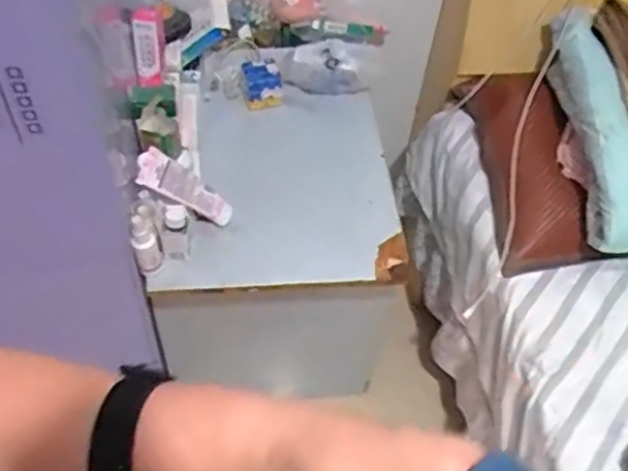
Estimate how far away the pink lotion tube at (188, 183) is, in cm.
101.4
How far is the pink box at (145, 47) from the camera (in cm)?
105.9
